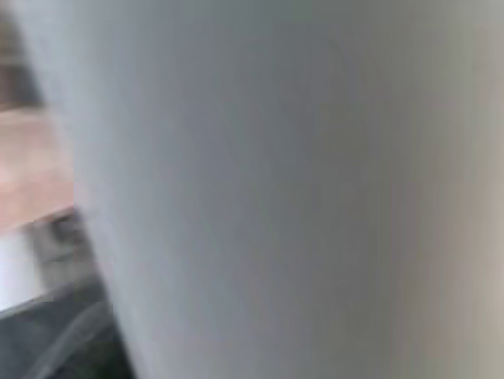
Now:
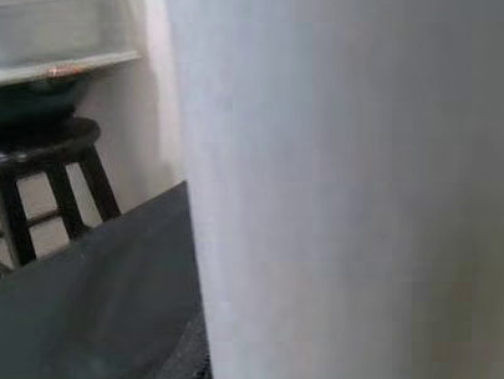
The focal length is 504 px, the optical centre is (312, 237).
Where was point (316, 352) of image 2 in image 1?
out of view
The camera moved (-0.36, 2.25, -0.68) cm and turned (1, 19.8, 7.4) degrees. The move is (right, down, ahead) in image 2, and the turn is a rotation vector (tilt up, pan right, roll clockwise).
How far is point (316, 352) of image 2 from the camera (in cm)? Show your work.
In image 1: out of view, so can't triangulate
Depth by eye ≈ 5.1 cm
